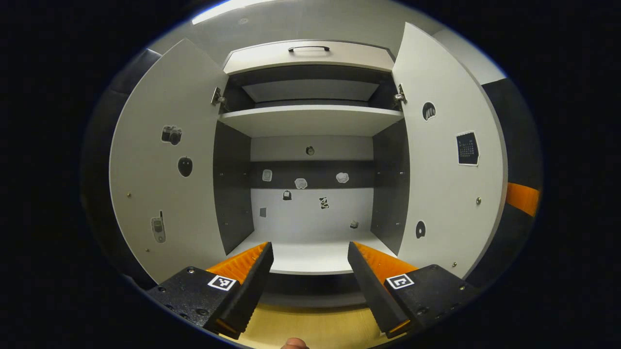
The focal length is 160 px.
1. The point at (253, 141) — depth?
~22.5 inches
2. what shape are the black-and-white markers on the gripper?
square
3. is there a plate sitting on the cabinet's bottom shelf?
no, the shelf is empty
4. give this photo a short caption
gripper facing an open cabinet with stickers inside
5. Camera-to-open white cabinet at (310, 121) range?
~16.3 inches
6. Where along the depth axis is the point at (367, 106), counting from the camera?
~22.3 inches
